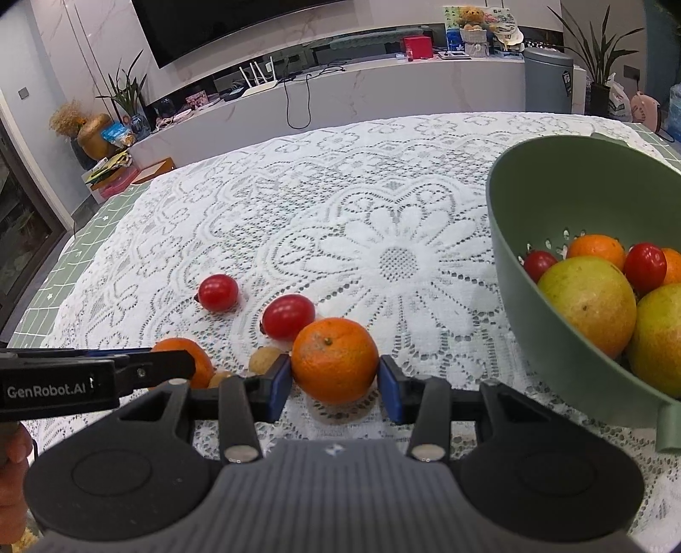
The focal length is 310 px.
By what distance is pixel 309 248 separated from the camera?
10.68 inches

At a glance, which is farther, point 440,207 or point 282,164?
point 282,164

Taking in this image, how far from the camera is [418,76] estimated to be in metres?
1.28

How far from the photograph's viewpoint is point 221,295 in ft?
0.76

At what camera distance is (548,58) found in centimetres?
87.9

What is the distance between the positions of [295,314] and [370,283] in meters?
0.06

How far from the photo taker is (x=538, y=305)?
0.10 metres

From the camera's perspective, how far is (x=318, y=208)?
0.31 m

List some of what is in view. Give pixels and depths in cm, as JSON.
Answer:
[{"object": "green bowl", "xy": [553, 204], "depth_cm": 18.9}]

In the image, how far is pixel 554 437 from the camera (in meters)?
0.05

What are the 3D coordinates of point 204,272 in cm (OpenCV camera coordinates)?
(-12.3, -1.3, 28.5)

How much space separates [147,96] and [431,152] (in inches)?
88.19

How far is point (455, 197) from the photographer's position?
27.4cm

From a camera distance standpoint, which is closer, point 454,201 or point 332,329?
point 332,329

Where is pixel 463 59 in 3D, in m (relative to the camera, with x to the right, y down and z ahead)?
(0.633, -1.120, 1.184)

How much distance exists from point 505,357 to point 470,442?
0.06 metres

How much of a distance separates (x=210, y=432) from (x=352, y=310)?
124 mm

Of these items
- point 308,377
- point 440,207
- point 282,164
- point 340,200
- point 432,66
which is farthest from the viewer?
point 432,66
